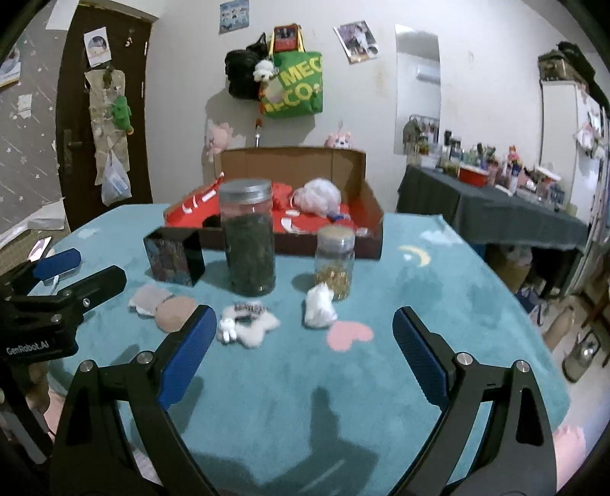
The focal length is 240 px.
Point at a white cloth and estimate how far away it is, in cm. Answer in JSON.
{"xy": [147, 300], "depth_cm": 22.3}
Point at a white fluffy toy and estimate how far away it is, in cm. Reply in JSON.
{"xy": [247, 322], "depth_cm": 21.3}
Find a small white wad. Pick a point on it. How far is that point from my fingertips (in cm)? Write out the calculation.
Where the fingertips would meet: at (305, 308), depth ~ 12.9 cm
Small white wad: at (319, 305), depth ~ 22.2 cm
Forward = object depth - fingertip depth = 22.2 - 12.9 = 9.3 cm
Right of the fingertips ~ 1.5 cm
Down from the fingertips ~ 2.4 cm
Distance = sqrt(forward**2 + right**2 + down**2) = sqrt(9.3**2 + 1.5**2 + 2.4**2) = 9.7 cm
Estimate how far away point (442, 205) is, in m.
0.81
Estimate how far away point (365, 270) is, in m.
0.31
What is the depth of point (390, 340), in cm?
20.1
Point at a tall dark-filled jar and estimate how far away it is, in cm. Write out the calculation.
Pixel: (250, 240)
Opposite edges: (223, 239), (274, 236)
Apparent size = sqrt((274 - 223)**2 + (239 - 236)**2) = 51 px
True size ~ 5.3 cm
Distance from the camera = focal length * true size / apparent size = 240 * 5.3 / 51 = 24.9 cm
